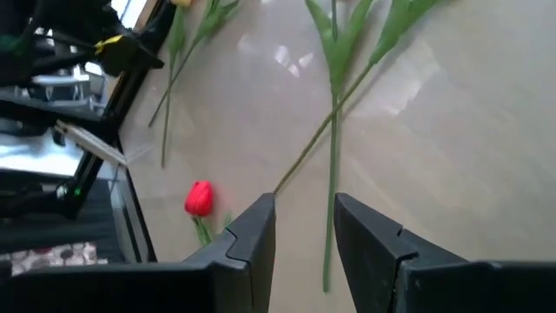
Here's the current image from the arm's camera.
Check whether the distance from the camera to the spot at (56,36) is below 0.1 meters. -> No.
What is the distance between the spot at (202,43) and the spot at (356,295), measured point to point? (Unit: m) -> Approx. 0.449 meters.
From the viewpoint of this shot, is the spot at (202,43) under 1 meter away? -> Yes.
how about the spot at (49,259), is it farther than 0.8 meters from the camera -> Yes.
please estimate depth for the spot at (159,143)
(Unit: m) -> Approx. 0.481 meters.
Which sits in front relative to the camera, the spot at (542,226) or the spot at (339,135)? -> The spot at (542,226).
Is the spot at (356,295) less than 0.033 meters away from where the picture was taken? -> No.
